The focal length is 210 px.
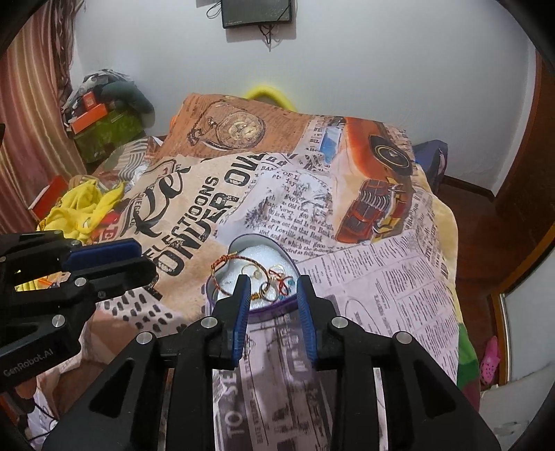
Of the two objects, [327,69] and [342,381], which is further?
[327,69]

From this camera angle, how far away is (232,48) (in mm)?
930

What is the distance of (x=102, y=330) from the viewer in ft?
0.51

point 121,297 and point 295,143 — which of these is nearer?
point 121,297

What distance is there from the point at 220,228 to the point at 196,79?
4.472ft

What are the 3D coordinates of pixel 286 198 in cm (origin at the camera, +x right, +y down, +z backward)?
(2.3, -4.5, -30.7)

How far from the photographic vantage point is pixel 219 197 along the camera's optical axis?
0.32 meters

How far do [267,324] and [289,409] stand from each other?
0.09 meters

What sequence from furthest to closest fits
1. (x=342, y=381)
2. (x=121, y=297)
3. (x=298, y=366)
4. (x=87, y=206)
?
(x=87, y=206)
(x=121, y=297)
(x=298, y=366)
(x=342, y=381)

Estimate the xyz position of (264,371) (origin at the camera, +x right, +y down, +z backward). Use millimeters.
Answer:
(-5, 132, -169)

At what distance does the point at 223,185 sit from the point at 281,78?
1.11 m

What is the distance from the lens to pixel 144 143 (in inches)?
33.55

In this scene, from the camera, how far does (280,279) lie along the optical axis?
222 mm

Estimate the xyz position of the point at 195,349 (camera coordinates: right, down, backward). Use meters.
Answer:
(-0.026, 0.041, -0.063)

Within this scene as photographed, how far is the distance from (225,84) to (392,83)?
3.421 ft

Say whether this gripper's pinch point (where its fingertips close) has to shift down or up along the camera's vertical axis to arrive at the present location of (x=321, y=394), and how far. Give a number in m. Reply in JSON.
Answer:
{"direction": "down", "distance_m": 0.110}

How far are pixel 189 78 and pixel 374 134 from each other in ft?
4.11

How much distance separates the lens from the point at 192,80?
1114 millimetres

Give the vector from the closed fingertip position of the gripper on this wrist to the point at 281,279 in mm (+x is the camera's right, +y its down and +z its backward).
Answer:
(10, 17, -93)

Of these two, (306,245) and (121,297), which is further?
(306,245)

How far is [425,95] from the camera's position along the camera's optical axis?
0.87 meters

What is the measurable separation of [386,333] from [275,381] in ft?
0.41

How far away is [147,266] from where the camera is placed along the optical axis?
0.348 feet

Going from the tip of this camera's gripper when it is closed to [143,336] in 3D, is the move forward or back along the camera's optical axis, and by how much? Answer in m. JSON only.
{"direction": "back", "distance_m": 0.066}

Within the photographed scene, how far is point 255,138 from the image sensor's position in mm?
508

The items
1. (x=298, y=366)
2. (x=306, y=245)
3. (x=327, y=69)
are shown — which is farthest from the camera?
(x=327, y=69)

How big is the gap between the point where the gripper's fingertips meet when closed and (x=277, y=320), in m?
0.10
